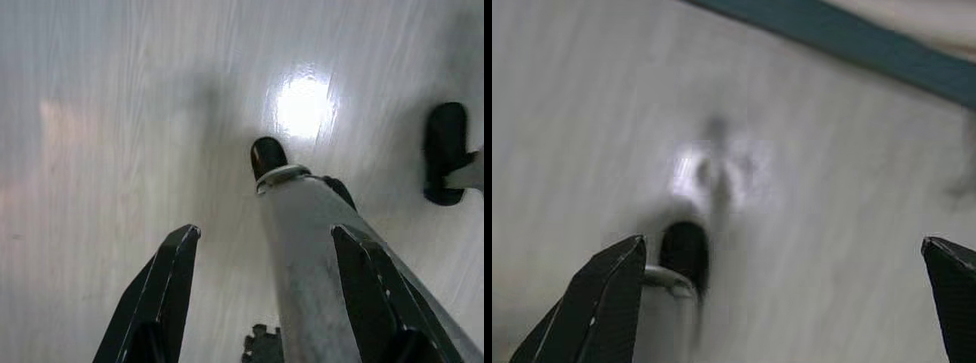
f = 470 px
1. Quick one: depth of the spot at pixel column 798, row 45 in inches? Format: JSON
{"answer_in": 24.1}
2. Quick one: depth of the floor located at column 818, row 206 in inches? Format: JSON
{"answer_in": 25.6}
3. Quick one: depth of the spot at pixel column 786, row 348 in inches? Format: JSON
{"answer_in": 25.4}
